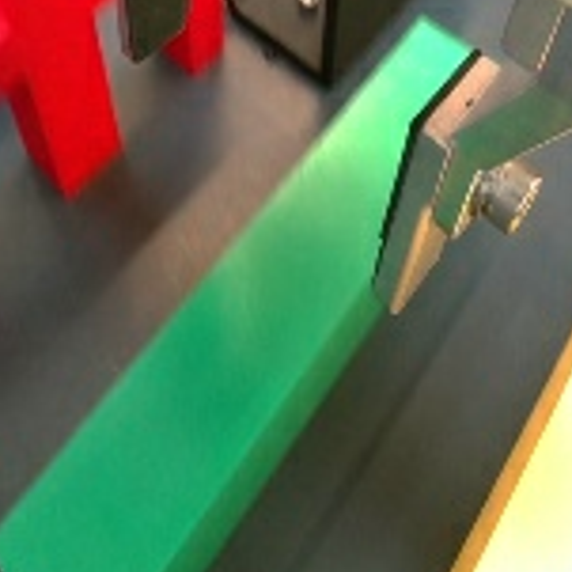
Depth estimate for the spot at (498, 339), please. Answer in a sentence.
As far as I can tell, the spot at (498, 339) is 8.6 inches from the camera.

Who's closer to the camera, the spot at (210, 354) or the spot at (361, 164)? Answer in a sentence.
Of the spot at (210, 354) and the spot at (361, 164), the camera is closer to the spot at (210, 354).

Estimate depth: the spot at (357, 5). Tell me briefly.
The depth of the spot at (357, 5) is 9.8 inches.

How long would a straight line from the spot at (312, 490) to the spot at (357, 5) be? Answer in a sentence.
The Euclidean distance from the spot at (312, 490) to the spot at (357, 5) measures 5.9 inches.

Estimate depth: the spot at (304, 429). Answer in a sentence.
The camera is separated from the spot at (304, 429) by 7.9 inches.

Find the depth of the spot at (312, 490). Answer in a sentence.
In camera coordinates, the spot at (312, 490) has a depth of 7.5 inches.

